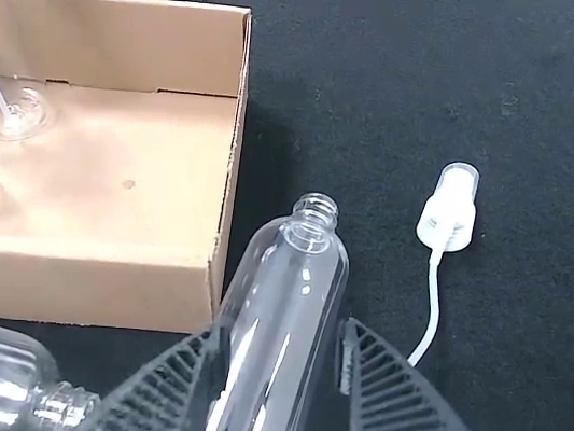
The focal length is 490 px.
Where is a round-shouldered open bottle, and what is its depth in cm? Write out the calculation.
Pixel: (282, 292)
Edges: (222, 320), (322, 350)
Size in the image = √((322 - 222)² + (350 - 320)²) = 104 px
Actual size ≈ 3.6 cm
Distance = focal length × actual size / size in the image = 490 × 3.6 / 104 = 17.0 cm
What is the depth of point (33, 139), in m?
0.253
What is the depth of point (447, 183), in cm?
22.9
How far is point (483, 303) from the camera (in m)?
0.211
